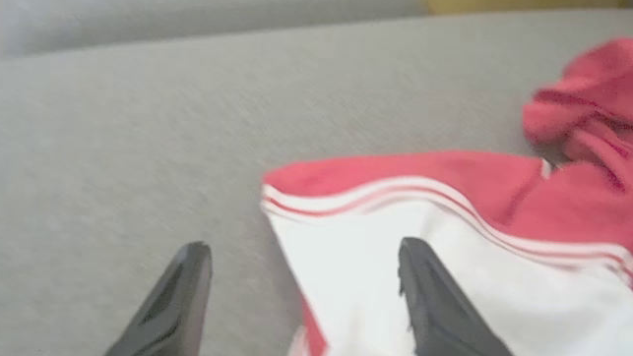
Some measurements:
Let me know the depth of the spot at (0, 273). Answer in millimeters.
approx. 199 mm
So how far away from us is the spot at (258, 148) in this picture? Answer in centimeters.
approx. 28.1 cm
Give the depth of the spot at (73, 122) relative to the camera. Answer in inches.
approx. 11.4 in
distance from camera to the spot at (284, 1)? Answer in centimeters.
approx. 61.6 cm
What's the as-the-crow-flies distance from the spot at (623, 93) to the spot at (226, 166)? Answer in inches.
approx. 8.4 in
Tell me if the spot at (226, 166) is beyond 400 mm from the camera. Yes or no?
no
